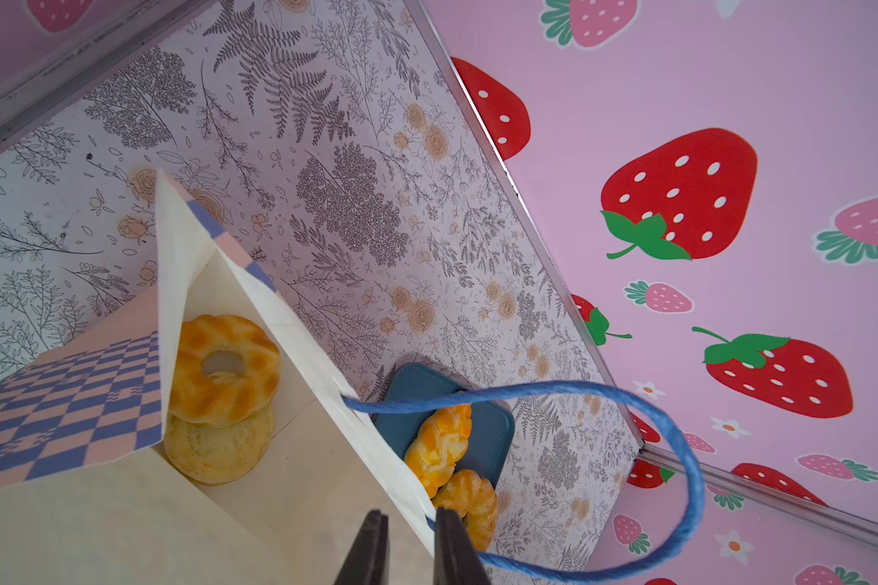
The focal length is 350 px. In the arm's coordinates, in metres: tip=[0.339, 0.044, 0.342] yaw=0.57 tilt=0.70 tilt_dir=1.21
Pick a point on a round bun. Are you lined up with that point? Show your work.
Round bun: pixel (215, 399)
Where the gripper would land if lowered vertically: (249, 361)
Gap right in the picture ≈ -0.029 m
Gap up in the picture ≈ -0.025 m
Picture right, in the arm's axes = (cos(yaw), sin(yaw)) = (cos(0.57), sin(0.57)) = (0.842, 0.540)
Picture up, in the arm's axes = (-sin(yaw), cos(yaw)) = (-0.540, 0.842)
Move = gap right * picture right + gap up * picture up = -0.029 * (0.842, 0.540) + (-0.025) * (-0.540, 0.842) = (-0.011, -0.037) m
Goal = tip + move = (0.339, 0.044) + (-0.011, -0.037) = (0.328, 0.007) m
Distance to move = sqrt((-0.011)^2 + (-0.037)^2) = 0.039 m
Lined up (within 0.02 m)? 0.039 >= 0.02, so no
